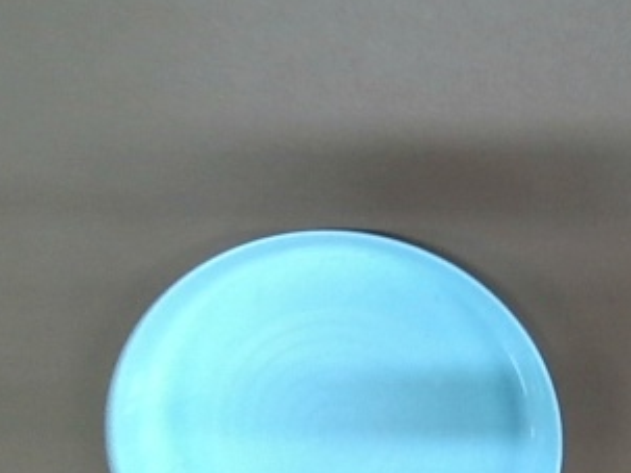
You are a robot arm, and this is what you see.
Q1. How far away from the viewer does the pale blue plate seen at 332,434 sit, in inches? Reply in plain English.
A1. The camera is 13.5 inches from the pale blue plate seen at 332,434.

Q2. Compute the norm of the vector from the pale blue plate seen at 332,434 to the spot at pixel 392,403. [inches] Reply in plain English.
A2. About 1.2 inches apart.

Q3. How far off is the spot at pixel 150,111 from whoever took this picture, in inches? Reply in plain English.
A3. Approximately 12.9 inches.

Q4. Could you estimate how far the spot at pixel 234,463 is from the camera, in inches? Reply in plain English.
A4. 13.9 inches, roughly.

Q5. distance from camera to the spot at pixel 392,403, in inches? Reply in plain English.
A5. The spot at pixel 392,403 sits about 13.2 inches away.

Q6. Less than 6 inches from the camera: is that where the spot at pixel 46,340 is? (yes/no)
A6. No.

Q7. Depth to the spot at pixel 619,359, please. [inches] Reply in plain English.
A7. The depth is 12.4 inches.

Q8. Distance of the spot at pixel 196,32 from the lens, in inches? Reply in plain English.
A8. Maybe 12.5 inches.

